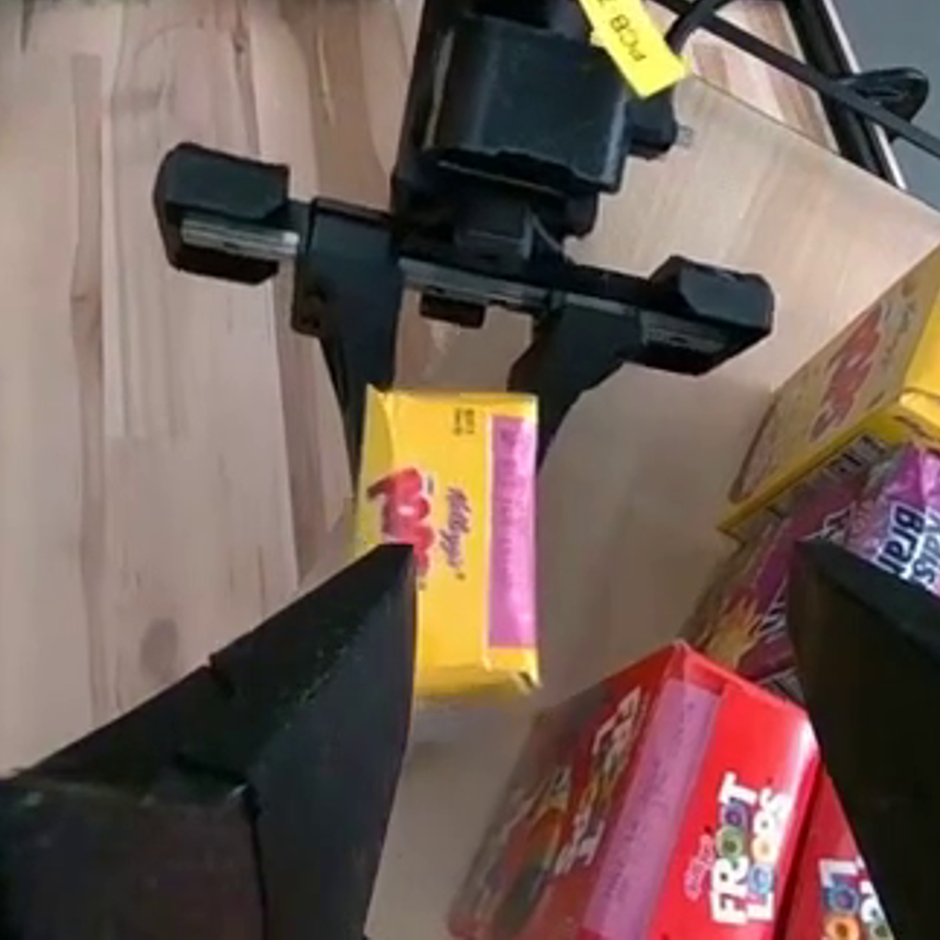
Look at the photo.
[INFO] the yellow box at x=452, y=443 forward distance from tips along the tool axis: 8 centimeters.
